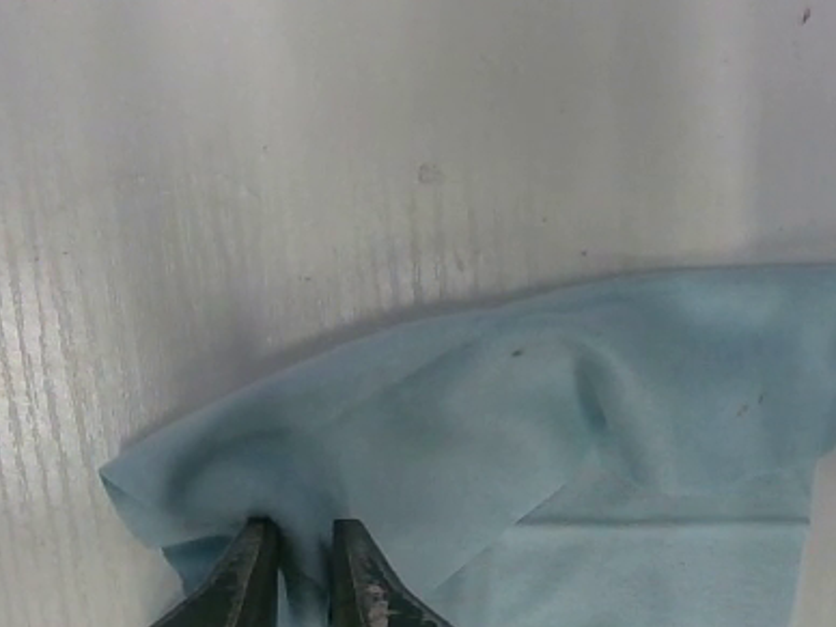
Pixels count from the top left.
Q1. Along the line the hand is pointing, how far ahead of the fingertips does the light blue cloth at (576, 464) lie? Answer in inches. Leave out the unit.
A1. 0.5

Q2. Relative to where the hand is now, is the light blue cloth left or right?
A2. right

